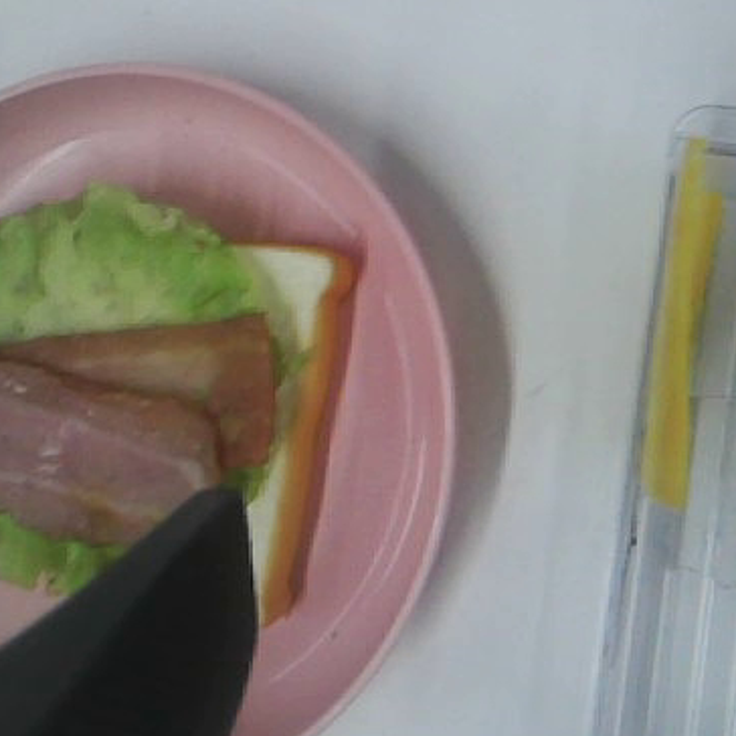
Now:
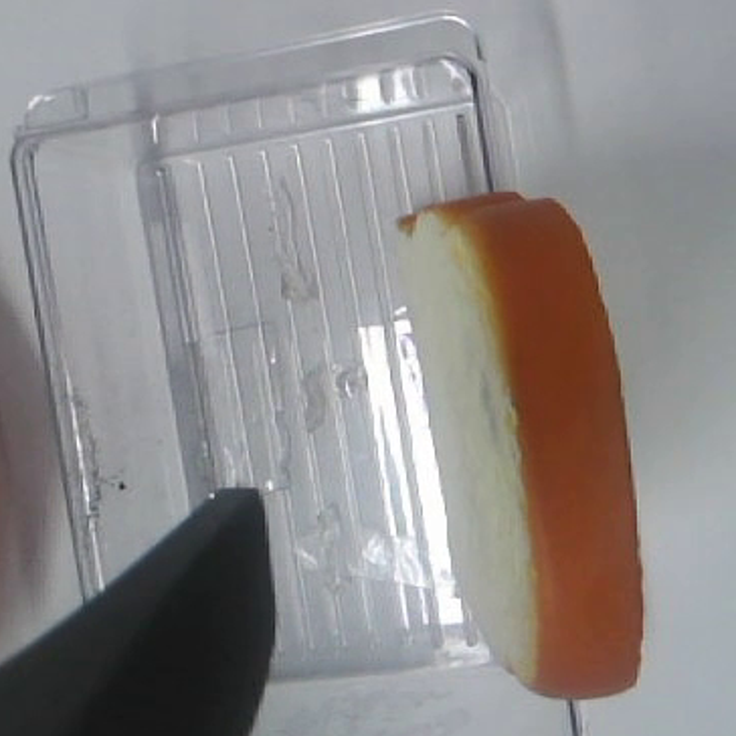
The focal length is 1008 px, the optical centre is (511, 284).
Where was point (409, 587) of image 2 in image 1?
out of view
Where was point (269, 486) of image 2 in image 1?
[734, 581]
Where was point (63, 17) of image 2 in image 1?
[653, 25]
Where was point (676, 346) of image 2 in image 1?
out of view
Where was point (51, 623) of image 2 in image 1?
[428, 654]
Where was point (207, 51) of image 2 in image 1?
out of view
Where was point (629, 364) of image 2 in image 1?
out of view
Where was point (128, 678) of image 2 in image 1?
on the gripper
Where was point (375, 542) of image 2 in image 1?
out of view
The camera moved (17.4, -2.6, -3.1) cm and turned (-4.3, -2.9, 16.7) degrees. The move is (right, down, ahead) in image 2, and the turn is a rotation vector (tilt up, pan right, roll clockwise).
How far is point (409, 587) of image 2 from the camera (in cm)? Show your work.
Match in image 1: out of view, so can't triangulate
Depth by eye ≈ 31.8 cm
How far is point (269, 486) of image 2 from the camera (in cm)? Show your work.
Match in image 1: (734, 581)
Lens distortion: small
Corrected for the turn = (734, 581) rotated by (4.3, 2.9, -16.7) degrees = (849, 422)
Shift in x = 849 − 269 = 580 px
Pixels from centre = 849 − 511 = 338 px
Depth = (focal length × move right − pixels from centre × move ahead) ÷ shift = (1008 × 17.4 − 338 × (-3.1)) ÷ 580 = (17539.2 − (-1047.8)) ÷ 580 = 18587 ÷ 580 = 32.0 cm
